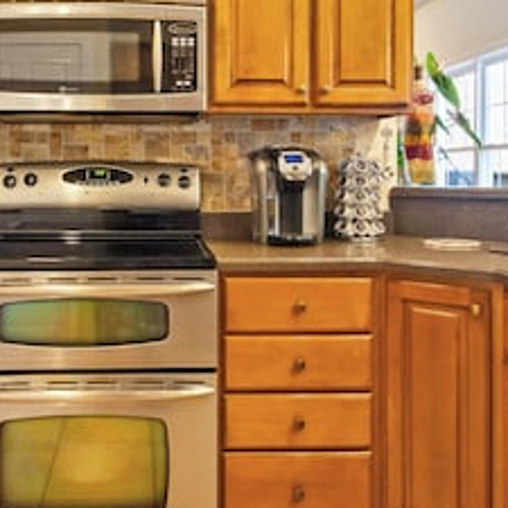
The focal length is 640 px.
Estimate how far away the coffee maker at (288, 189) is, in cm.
219.3
